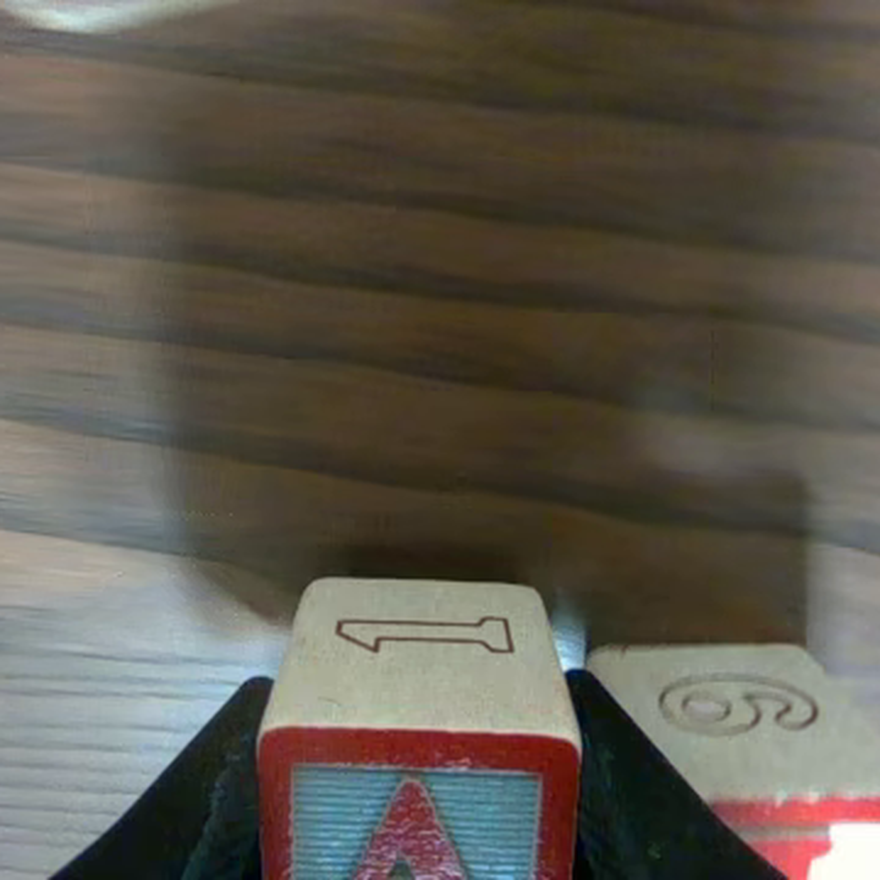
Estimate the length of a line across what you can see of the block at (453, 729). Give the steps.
True span ≈ 2.9 cm
Edge pixels: (262, 729), (575, 729)
Span in the image = 575 - 262 = 313 px
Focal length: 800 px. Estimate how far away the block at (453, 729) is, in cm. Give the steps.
Depth = focal length · true span / span in the image = 800 · 2.9 / 313 = 7.4 cm
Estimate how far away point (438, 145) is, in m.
0.093
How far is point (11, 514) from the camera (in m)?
0.107
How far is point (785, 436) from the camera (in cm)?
10.0
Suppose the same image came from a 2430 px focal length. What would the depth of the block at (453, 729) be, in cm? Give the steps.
Depth = focal length · true span / span in the image = 2430 · 2.9 / 313 = 22.5 cm
